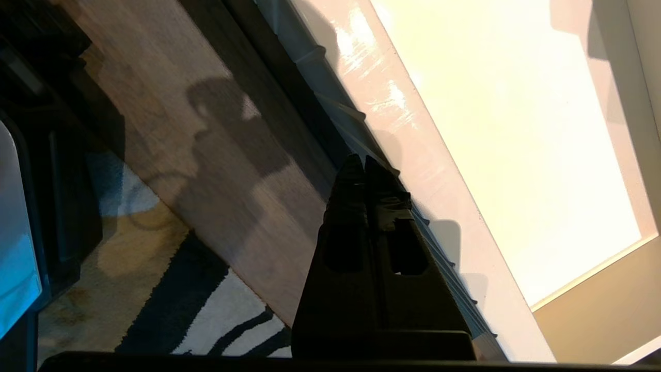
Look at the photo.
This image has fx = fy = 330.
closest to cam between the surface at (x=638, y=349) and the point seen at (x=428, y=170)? the point seen at (x=428, y=170)
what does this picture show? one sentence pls A tilted wrist-camera view of a black gripper in front of a bright white panel and a brown wood-look surface, with a black-and-white patterned area at lower left.
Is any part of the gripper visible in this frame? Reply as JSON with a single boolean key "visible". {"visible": true}
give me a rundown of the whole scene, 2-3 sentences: A black two-fingered gripper reaches up from the bottom of a tilted view, over a brown wood-look surface with shadows on it. On the right is a large, brightly lit white panel with a pale, glossy border. On the left are dark equipment and part of a patterned rug-like surface in black, white and tan.
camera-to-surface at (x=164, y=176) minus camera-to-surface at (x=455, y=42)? ~29.2 centimeters
